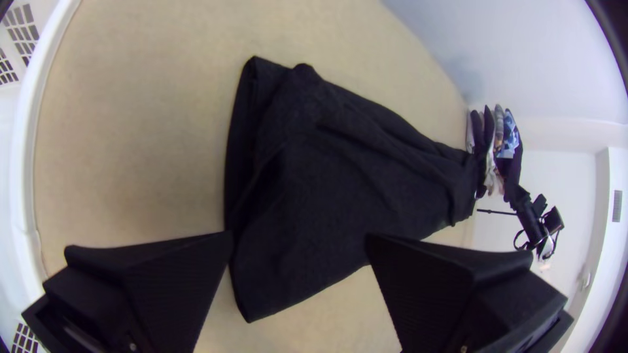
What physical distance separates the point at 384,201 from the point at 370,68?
169 mm

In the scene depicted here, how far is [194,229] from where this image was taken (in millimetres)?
145

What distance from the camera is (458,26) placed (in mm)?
372

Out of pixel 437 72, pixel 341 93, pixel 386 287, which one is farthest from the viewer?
pixel 437 72

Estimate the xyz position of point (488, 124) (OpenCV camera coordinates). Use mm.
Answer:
(610, -180, 513)

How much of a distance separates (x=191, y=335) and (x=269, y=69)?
0.593 ft

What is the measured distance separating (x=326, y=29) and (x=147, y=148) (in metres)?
0.21

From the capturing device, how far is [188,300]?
64mm

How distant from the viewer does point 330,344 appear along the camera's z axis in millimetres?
238

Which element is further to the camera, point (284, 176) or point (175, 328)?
point (284, 176)

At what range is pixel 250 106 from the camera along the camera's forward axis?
0.16 metres

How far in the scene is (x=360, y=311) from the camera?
26.7 cm

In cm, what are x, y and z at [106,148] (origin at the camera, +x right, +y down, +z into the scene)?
(-12.4, -2.1, 10.6)

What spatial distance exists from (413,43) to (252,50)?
1.159 feet

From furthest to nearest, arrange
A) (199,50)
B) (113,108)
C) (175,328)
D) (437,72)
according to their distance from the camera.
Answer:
(437,72) → (199,50) → (113,108) → (175,328)

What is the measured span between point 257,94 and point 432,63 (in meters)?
0.46

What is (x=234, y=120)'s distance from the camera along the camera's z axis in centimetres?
15.8

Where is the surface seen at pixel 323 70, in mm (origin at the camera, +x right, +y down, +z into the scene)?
(25, -110, 205)

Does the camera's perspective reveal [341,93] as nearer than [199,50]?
No

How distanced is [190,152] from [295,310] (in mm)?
176

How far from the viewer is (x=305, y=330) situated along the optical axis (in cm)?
21.0

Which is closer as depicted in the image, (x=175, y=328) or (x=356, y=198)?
(x=175, y=328)

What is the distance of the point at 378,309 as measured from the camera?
297mm
